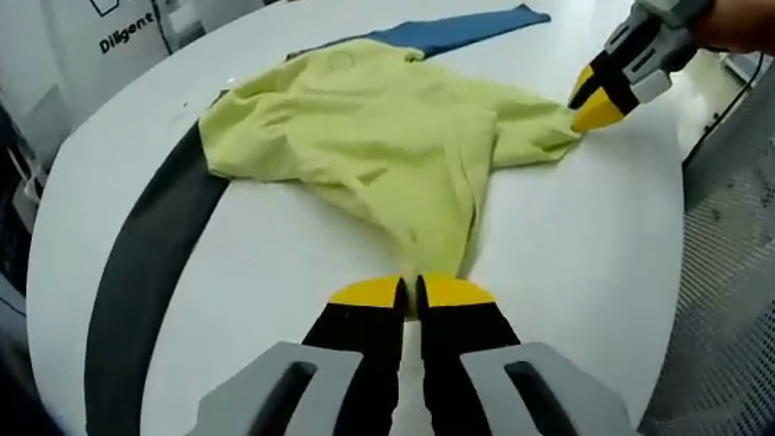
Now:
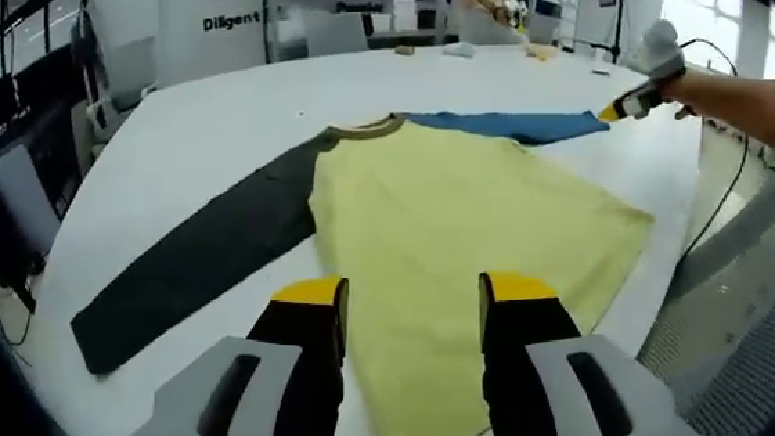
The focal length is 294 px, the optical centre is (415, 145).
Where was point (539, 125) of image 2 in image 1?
[464, 27]
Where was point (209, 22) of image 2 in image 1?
[105, 43]
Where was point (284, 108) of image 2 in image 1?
[171, 104]
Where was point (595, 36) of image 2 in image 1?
out of view
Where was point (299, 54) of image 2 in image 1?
[198, 38]
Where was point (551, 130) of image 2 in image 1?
[479, 32]
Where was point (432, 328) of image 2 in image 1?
hidden
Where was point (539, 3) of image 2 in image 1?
out of view
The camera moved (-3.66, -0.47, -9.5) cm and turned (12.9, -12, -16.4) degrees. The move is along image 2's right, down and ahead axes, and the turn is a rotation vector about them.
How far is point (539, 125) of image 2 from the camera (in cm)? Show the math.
Match in image 1: (464, 27)
Lens distortion: too large to triangulate
Depth: about 51.9 cm
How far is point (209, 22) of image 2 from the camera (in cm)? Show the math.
Match in image 1: (105, 43)
Lens distortion: too large to triangulate
Depth: about 187.1 cm
